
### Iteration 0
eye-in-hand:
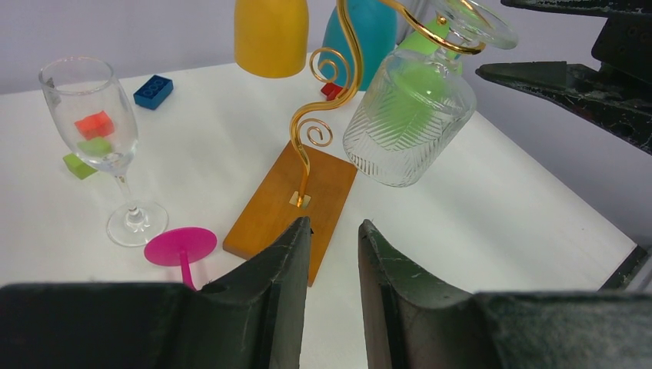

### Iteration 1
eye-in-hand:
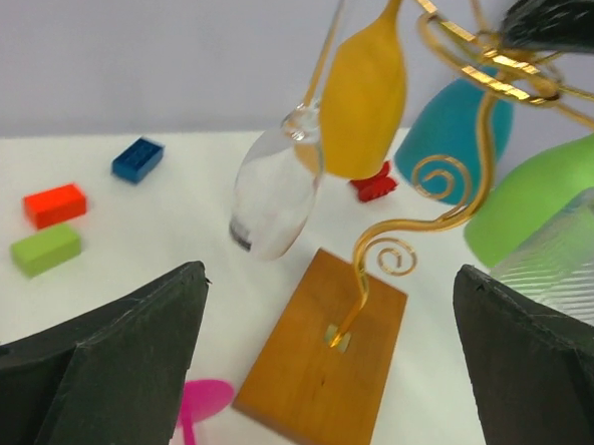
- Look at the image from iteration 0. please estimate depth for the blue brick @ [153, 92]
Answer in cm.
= 53.9
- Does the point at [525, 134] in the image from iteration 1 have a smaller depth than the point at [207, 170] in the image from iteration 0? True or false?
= False.
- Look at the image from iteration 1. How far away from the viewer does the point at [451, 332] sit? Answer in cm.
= 51.2
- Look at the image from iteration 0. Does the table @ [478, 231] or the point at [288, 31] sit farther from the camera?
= table @ [478, 231]
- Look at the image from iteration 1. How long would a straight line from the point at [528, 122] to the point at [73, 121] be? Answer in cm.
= 77.3
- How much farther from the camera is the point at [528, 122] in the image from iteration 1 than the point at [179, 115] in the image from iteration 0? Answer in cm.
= 26.2
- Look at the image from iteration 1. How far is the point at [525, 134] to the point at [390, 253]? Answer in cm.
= 45.7
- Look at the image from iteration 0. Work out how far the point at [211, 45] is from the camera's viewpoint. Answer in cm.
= 64.1
